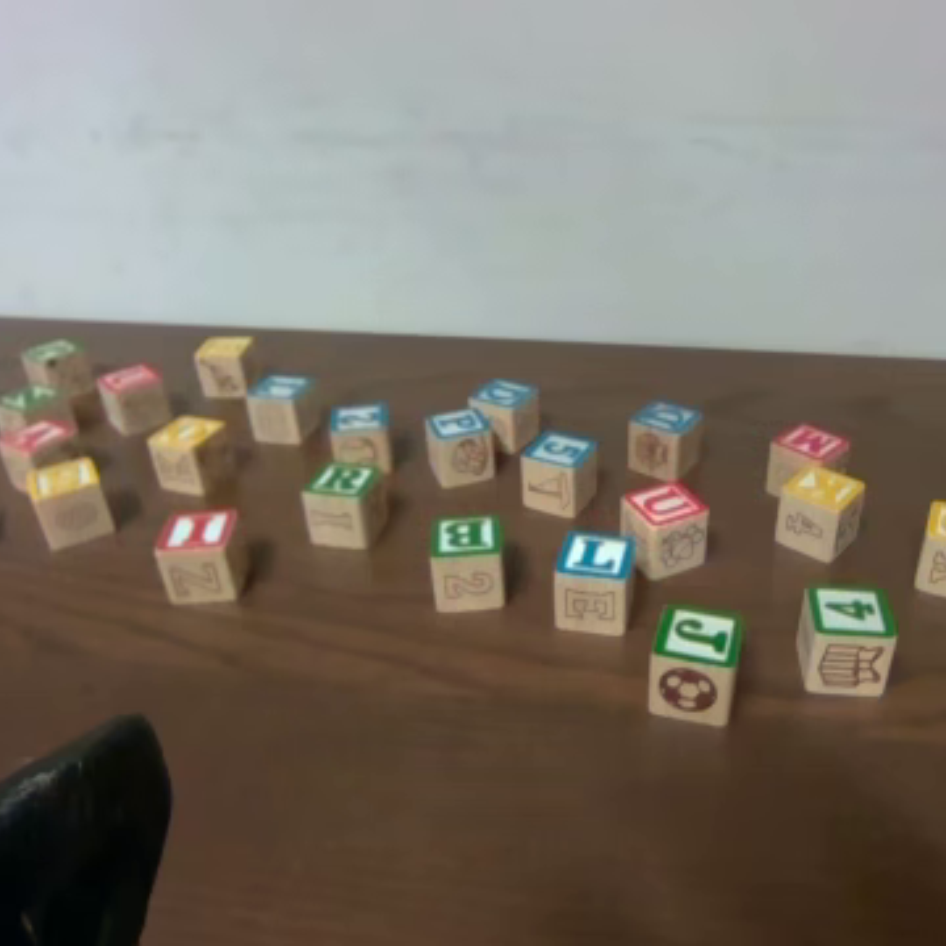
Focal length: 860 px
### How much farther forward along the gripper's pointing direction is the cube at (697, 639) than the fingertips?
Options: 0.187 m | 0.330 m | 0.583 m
0.187 m

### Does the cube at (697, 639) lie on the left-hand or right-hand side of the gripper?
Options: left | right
right

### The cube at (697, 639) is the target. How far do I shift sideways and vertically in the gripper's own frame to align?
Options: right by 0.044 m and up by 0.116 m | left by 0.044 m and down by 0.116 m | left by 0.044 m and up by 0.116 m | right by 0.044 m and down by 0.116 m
right by 0.044 m and down by 0.116 m

